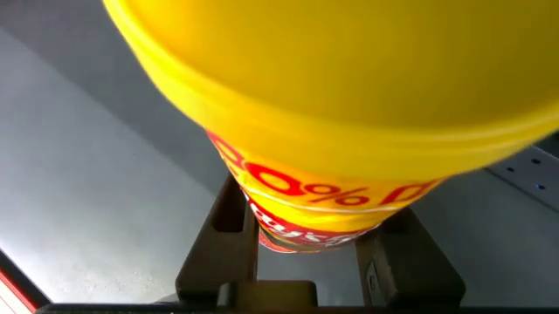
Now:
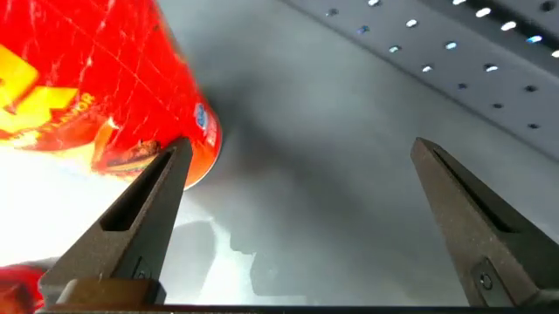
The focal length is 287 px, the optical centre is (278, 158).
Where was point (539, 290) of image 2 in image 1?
on the gripper
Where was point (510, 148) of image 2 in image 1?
out of view
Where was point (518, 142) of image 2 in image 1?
out of view
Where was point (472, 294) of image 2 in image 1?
on the gripper
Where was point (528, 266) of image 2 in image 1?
on the gripper
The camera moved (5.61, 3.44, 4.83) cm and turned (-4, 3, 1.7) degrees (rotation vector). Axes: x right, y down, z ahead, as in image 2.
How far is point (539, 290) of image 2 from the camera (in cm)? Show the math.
In image 1: it moves with the camera, so can't triangulate
Estimated depth ≈ 6.1 cm
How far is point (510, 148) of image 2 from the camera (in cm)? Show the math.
In image 1: out of view, so can't triangulate
Estimated depth ≈ 19.2 cm
